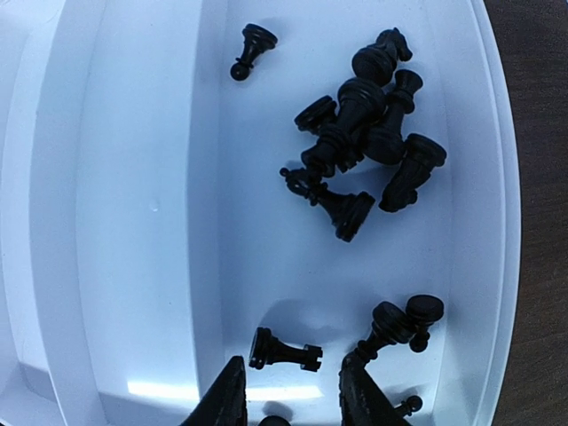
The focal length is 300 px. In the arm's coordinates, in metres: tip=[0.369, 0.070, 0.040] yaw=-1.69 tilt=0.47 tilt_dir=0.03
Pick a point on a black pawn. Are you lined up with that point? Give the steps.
Black pawn: pixel (261, 40)
Spot straight below the gripper: (296, 352)
Offset right in the image ≈ -0.011 m
Offset up in the image ≈ 0.124 m
Image right, in the arm's axes = (cos(yaw), sin(yaw)) = (cos(-1.69), sin(-1.69)) = (-0.119, -0.993)
Image up, in the arm's axes = (-sin(yaw), cos(yaw)) = (0.993, -0.119)
Move = offset right · image right + offset up · image up = -0.011 · (-0.119, -0.993) + 0.124 · (0.993, -0.119) = (0.124, -0.004) m
Target = tip + move = (0.369, 0.070) + (0.124, -0.004) = (0.493, 0.066) m
Distance to move = √(0.124² + (-0.004)²) = 0.124 m
Lined up (within 0.02 m)? 0.124 ≥ 0.02, so no
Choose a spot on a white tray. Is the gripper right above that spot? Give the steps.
White tray: pixel (148, 257)
Spot straight below the gripper: (296, 352)
Offset right in the image ≈ -0.066 m
Offset up in the image ≈ 0.036 m
Image right, in the arm's axes = (cos(yaw), sin(yaw)) = (cos(-1.69), sin(-1.69)) = (-0.119, -0.993)
Image up, in the arm's axes = (-sin(yaw), cos(yaw)) = (0.993, -0.119)
Move = offset right · image right + offset up · image up = -0.066 · (-0.119, -0.993) + 0.036 · (0.993, -0.119) = (0.044, 0.061) m
Target = tip + move = (0.369, 0.070) + (0.044, 0.061) = (0.413, 0.131) m
Distance to move = √(0.044² + 0.061²) = 0.075 m
Lined up (within 0.02 m)? 0.075 ≥ 0.02, so no
